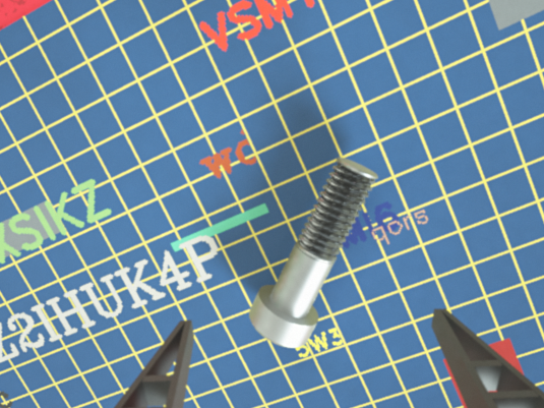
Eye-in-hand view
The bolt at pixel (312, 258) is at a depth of 15 cm.
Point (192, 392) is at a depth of 20 cm.
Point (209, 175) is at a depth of 17 cm.
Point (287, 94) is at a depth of 16 cm.
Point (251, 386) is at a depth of 19 cm.
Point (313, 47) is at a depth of 15 cm.
